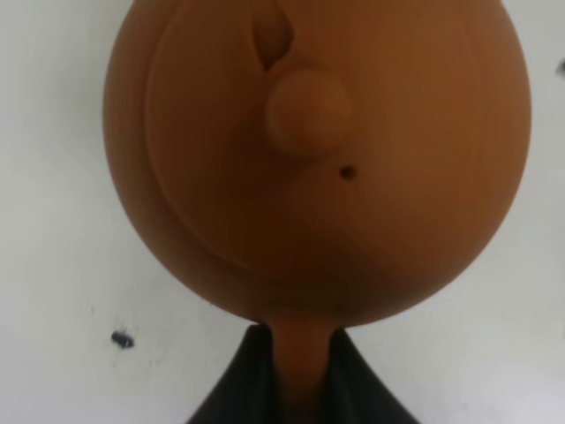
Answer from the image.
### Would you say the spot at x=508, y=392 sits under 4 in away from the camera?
No

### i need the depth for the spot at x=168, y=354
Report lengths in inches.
9.0

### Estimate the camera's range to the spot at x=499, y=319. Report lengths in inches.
8.9

